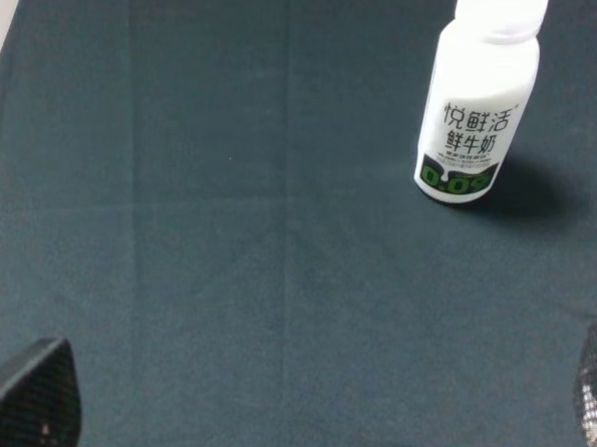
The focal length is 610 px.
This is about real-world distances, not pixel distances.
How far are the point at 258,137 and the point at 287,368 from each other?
0.161 meters

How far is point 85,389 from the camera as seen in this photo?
0.325 m

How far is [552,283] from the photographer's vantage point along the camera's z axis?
358 mm

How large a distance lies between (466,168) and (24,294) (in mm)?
265

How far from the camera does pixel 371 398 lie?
0.324 m

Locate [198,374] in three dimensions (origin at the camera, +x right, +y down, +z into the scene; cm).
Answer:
(-5.4, 8.2, 33.0)

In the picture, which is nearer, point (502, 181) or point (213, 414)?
point (213, 414)

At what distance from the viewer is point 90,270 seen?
36.2cm

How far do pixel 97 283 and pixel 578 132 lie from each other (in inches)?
12.85

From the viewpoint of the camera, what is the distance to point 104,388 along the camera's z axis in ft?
1.071

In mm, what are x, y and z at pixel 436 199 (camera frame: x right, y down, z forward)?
(88, -15, 387)

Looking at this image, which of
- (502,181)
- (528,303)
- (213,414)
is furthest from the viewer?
(502,181)

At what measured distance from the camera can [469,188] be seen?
372mm

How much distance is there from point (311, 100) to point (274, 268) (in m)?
0.134

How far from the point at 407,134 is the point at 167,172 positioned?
0.535ft

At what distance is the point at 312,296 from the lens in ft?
1.159

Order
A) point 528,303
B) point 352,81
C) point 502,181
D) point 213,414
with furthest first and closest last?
1. point 352,81
2. point 502,181
3. point 528,303
4. point 213,414

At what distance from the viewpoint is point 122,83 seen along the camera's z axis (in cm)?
43.6

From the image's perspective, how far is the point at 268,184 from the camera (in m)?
0.393

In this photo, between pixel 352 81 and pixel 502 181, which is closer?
pixel 502 181

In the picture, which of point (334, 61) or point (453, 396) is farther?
point (334, 61)

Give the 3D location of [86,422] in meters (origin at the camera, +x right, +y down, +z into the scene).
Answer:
(-0.109, 0.102, 0.316)
